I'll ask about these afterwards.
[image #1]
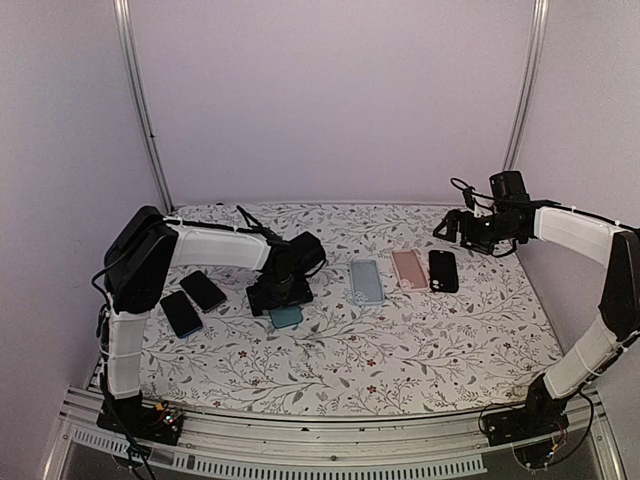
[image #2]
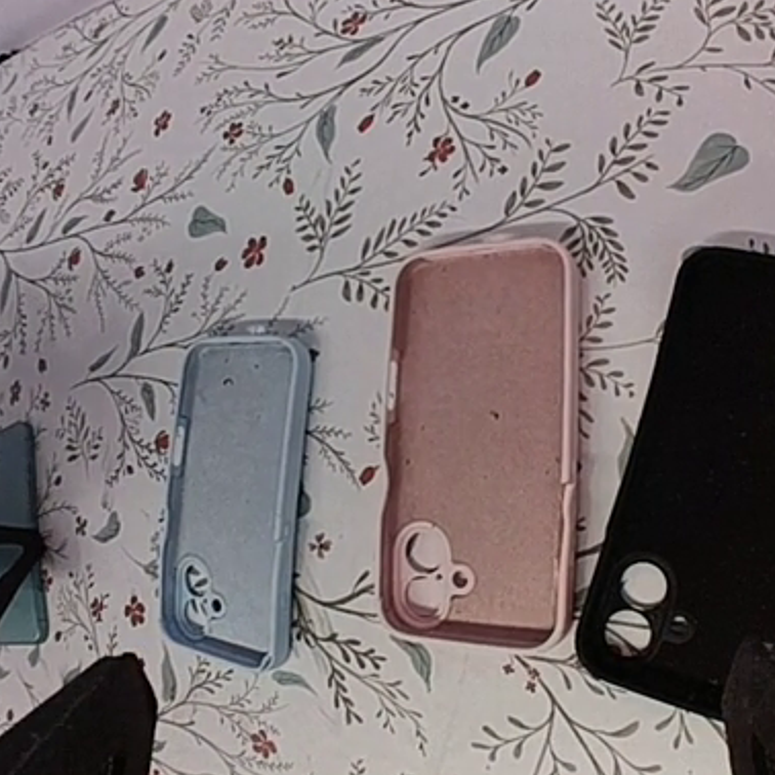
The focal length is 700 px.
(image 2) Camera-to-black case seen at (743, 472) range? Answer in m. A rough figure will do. Roughly 0.21m.
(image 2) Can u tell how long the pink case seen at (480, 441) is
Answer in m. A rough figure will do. 0.15m.
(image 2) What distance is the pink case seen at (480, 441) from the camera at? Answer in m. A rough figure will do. Around 0.26m.
